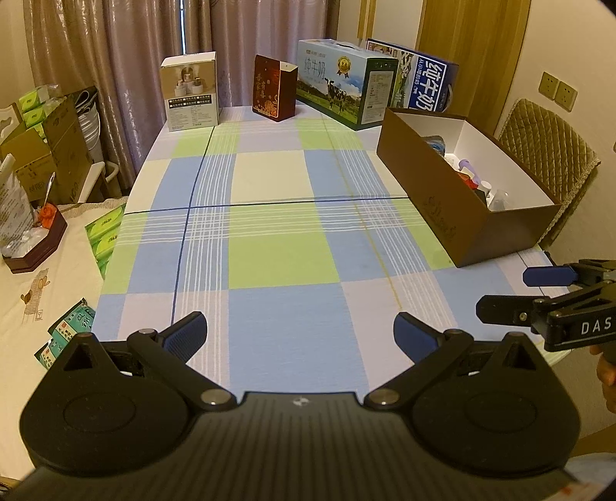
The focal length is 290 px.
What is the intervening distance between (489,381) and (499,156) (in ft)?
2.078

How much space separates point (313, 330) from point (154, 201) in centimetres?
35.7

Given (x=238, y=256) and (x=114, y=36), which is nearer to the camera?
(x=238, y=256)

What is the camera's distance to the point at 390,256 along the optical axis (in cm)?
41.3

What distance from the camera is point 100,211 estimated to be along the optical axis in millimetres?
804

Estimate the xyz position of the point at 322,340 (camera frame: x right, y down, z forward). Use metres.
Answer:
(0.025, 0.109, 0.316)

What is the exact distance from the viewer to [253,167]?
1.795ft

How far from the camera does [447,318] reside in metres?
0.338

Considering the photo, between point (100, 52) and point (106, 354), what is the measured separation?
167.9cm

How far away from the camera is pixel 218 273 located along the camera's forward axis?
14.63 inches

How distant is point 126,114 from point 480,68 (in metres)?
1.733

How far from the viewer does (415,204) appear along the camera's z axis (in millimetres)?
495

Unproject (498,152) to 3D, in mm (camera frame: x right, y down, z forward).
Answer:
(438, -204, 503)

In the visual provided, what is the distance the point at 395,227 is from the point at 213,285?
0.299 m

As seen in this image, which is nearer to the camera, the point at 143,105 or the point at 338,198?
the point at 338,198

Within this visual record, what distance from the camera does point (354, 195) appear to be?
1.664 ft

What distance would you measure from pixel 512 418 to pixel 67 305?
868 millimetres

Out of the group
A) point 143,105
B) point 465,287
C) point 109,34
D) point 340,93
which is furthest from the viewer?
point 143,105

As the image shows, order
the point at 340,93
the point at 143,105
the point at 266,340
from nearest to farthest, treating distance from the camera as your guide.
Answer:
the point at 266,340
the point at 340,93
the point at 143,105

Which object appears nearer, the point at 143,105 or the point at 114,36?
the point at 114,36

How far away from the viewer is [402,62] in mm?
657

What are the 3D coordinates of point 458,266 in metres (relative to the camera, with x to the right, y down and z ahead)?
(0.244, 0.033, 0.397)

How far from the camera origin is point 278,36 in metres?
1.210
